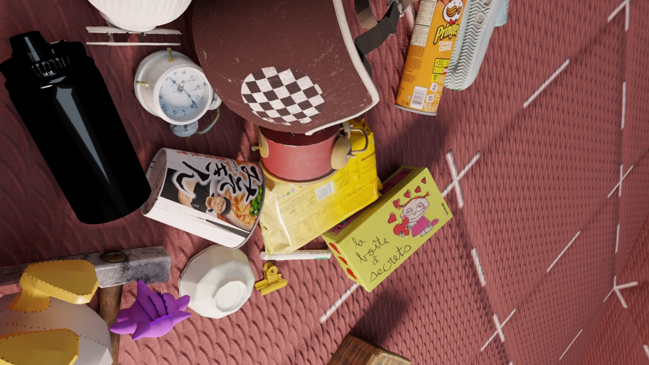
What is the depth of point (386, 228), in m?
0.81
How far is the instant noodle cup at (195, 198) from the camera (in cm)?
59.9
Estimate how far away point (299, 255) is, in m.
0.80
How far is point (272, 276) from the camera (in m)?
0.77
